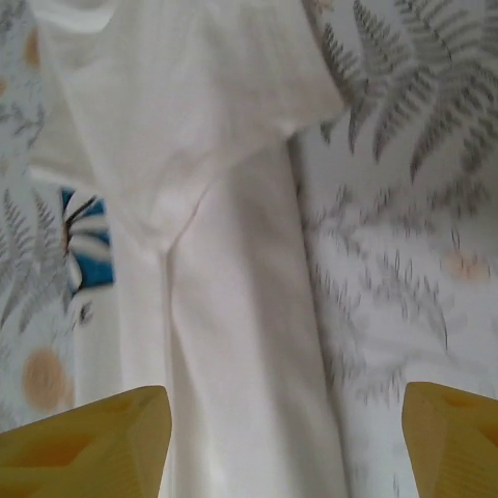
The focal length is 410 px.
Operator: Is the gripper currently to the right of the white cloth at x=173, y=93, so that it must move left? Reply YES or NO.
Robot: YES
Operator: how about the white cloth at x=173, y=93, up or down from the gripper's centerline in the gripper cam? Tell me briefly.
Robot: Move the hand up.
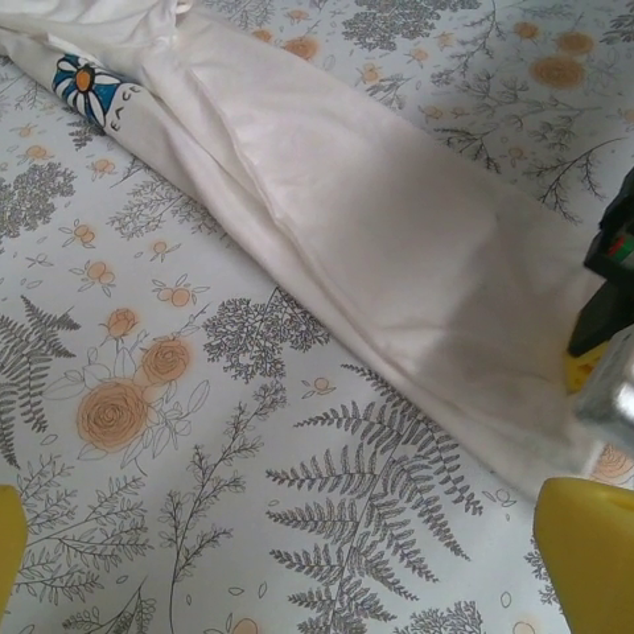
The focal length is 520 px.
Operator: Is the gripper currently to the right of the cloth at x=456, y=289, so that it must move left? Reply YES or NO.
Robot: NO
